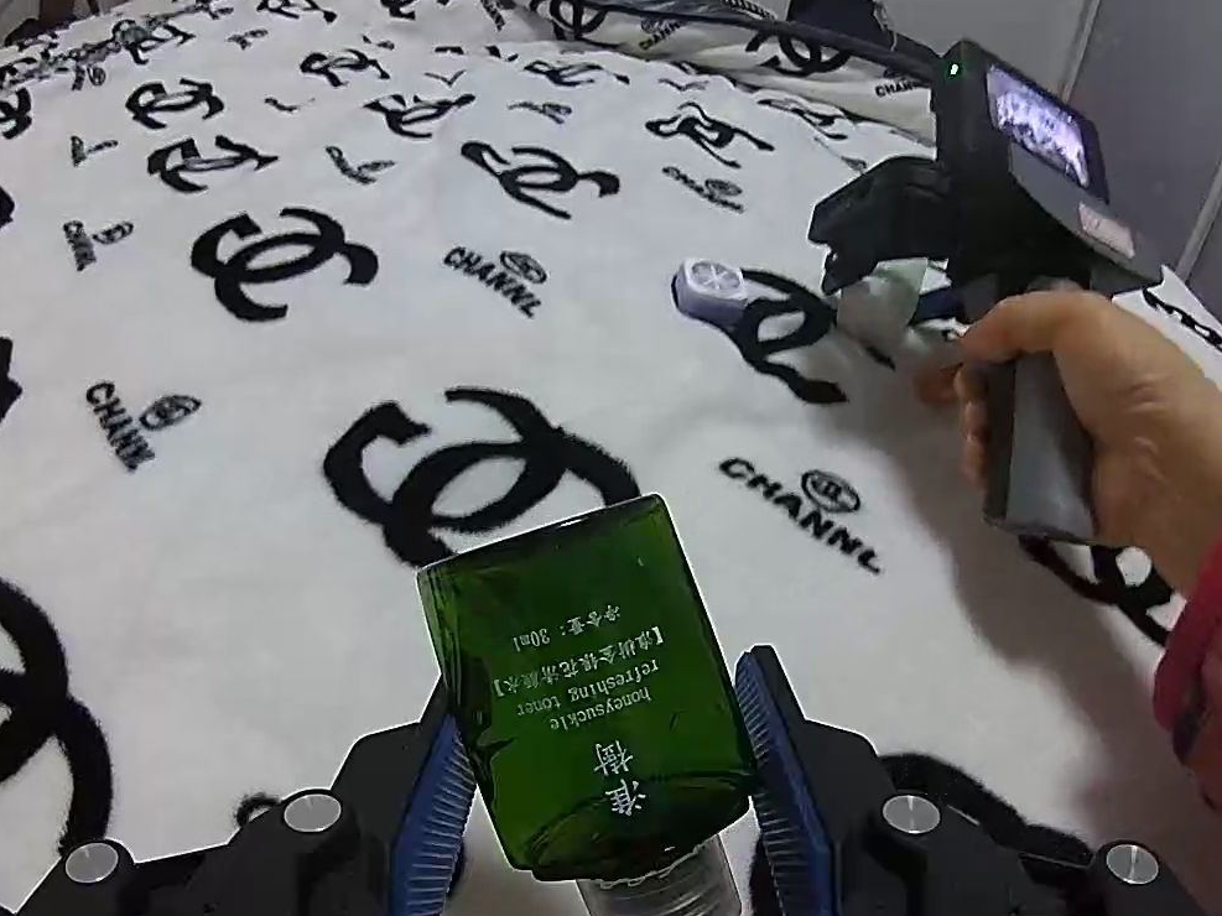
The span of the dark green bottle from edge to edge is 1.4 inches.
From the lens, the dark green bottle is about 3.8 inches away.
